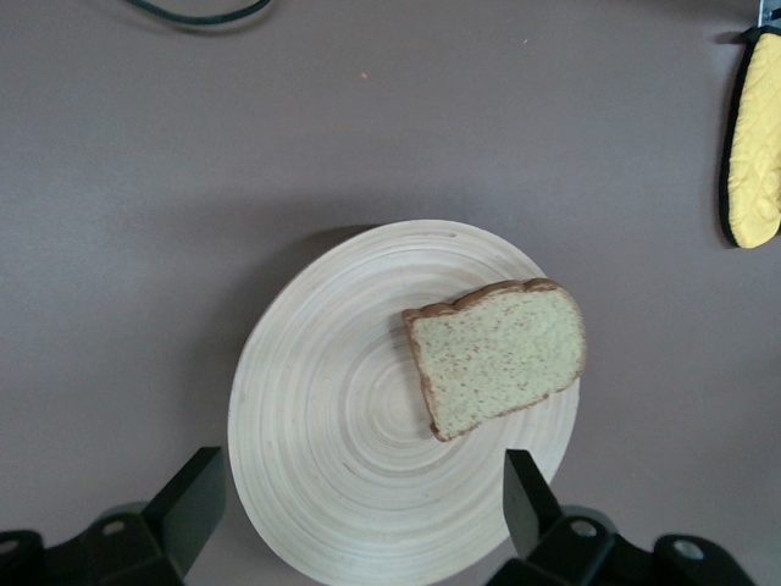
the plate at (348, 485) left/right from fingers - 2.7 cm left
